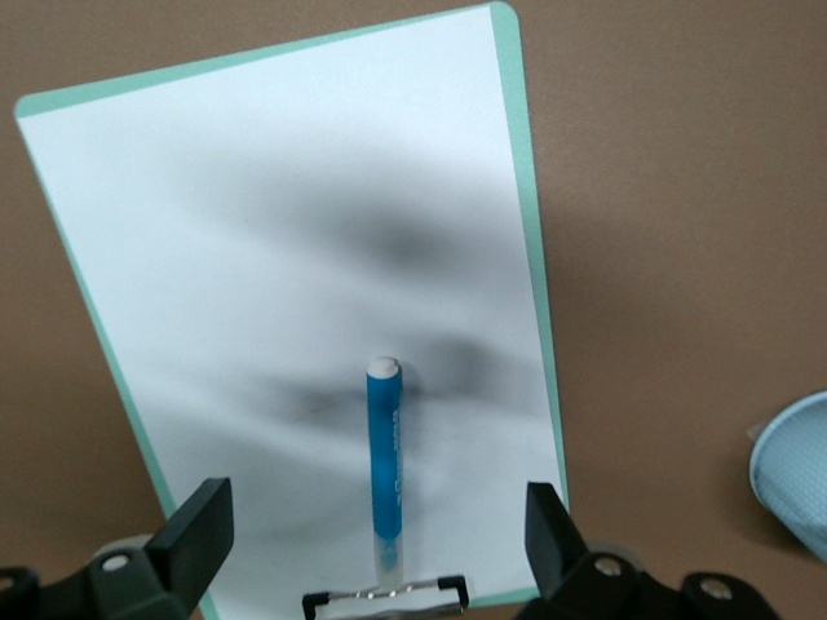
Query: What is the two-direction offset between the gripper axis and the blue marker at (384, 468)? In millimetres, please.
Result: left 5 millimeters, down 28 millimeters
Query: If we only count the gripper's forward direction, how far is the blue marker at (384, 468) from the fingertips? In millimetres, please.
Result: roughly 84 millimeters
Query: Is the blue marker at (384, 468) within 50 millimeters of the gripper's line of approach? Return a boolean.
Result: true
